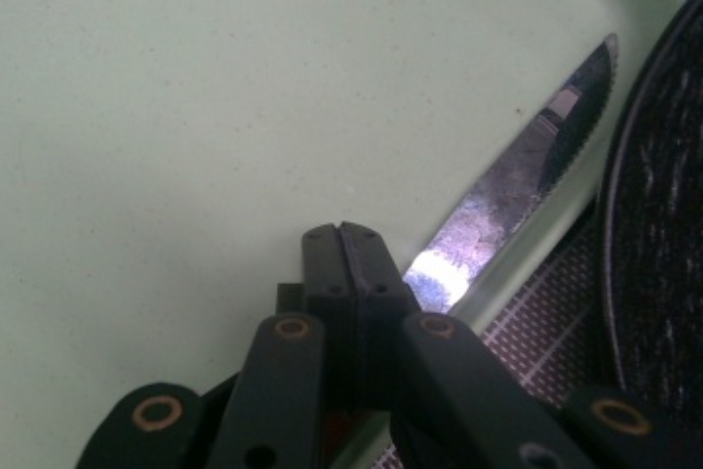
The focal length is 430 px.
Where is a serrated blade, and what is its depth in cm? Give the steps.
Location: (506, 194)
Edges: (500, 156), (546, 196)
Apparent size = √((546 − 500)² + (196 − 156)²) = 61 px
Actual size ≈ 1.5 cm
Depth = focal length × actual size ÷ apparent size = 430 × 1.5 ÷ 61 = 10.6 cm
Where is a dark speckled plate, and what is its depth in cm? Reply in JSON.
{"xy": [657, 194], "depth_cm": 8.9}
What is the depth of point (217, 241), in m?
0.117
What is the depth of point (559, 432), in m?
0.049
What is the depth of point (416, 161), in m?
0.114
